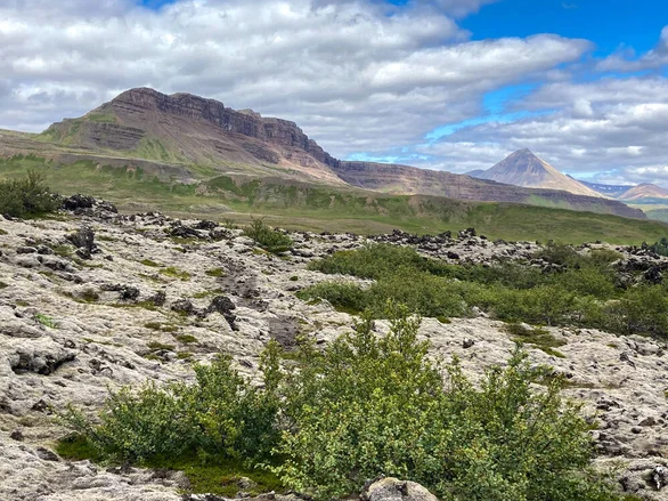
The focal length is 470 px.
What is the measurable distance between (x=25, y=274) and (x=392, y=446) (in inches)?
1509

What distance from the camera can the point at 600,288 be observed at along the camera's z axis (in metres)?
77.0

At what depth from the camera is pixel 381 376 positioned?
1749cm

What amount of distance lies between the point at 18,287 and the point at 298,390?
2775 centimetres

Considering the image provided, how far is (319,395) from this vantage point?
58.2 feet

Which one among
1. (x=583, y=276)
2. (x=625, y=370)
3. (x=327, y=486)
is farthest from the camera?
(x=583, y=276)

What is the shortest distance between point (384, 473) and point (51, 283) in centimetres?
3719

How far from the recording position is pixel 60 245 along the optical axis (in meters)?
52.4

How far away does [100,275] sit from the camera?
46186mm

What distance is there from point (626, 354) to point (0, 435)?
4363 centimetres

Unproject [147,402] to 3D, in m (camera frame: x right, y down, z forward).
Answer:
(-6.62, 5.39, 16.68)

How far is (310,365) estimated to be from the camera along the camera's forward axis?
71.2ft

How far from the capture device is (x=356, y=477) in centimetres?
1211

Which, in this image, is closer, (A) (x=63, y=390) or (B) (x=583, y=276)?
(A) (x=63, y=390)

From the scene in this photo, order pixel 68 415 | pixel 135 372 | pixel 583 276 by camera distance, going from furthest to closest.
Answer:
pixel 583 276 > pixel 135 372 > pixel 68 415

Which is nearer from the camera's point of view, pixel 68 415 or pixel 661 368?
pixel 68 415

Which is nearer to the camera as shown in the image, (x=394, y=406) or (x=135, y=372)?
(x=394, y=406)

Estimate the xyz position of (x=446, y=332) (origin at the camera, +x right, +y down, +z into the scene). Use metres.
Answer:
(10.58, 7.76, 44.50)

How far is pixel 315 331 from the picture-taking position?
43.1 m

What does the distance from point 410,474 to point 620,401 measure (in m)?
22.7

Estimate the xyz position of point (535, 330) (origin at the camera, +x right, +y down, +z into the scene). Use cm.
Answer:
(2179, 867, 5118)

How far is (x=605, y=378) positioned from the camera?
35101mm

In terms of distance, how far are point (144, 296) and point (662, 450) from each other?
3872 centimetres
